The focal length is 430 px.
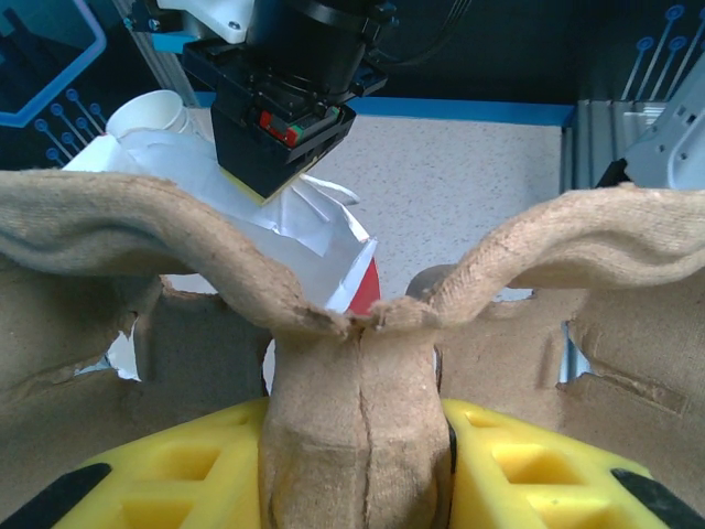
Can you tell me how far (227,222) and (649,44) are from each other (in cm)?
70.6

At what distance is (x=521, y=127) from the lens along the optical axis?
640 millimetres

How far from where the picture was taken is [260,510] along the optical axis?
0.070 m

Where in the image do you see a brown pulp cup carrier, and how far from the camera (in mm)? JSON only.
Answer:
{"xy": [573, 236], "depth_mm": 66}

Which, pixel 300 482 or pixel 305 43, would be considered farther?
pixel 305 43

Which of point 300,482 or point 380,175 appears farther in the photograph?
point 380,175

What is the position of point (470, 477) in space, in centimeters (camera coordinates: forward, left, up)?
(6.3, -1.7, -3.1)

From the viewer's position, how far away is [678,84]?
1.945 feet

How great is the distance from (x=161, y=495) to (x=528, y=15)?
0.693 meters

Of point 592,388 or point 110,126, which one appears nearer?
point 592,388

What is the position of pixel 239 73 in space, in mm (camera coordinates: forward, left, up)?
(191, 51, 85)

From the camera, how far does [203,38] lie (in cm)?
22.0

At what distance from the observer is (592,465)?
6.3cm

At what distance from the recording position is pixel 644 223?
6.7 cm

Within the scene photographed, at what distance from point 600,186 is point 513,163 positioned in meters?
0.219

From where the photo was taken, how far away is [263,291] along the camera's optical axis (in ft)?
0.207

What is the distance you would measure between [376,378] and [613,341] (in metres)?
0.079

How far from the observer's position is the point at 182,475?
71mm
